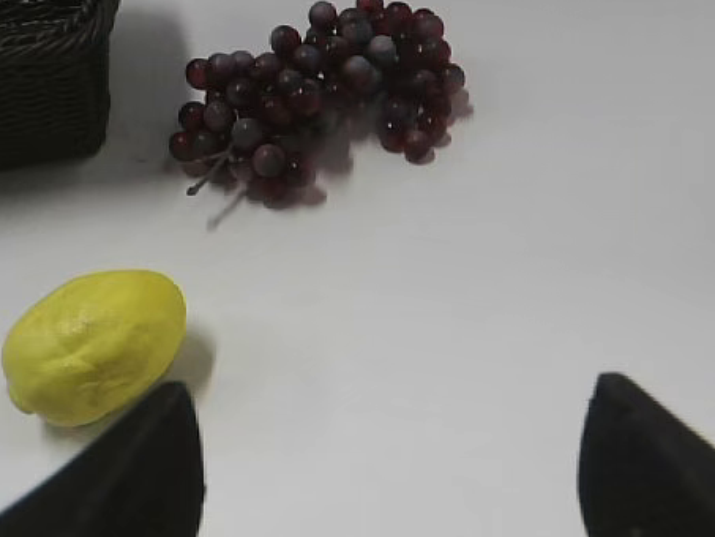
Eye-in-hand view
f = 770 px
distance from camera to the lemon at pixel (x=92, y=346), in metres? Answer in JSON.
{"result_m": 0.350}
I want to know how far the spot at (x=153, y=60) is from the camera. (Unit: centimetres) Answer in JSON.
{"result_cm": 56.7}
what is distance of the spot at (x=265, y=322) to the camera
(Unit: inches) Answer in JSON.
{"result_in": 16.7}
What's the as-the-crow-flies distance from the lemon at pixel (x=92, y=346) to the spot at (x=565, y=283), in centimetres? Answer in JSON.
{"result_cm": 25.1}
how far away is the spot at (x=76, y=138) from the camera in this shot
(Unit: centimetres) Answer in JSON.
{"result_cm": 48.9}
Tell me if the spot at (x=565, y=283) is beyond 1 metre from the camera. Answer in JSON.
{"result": false}
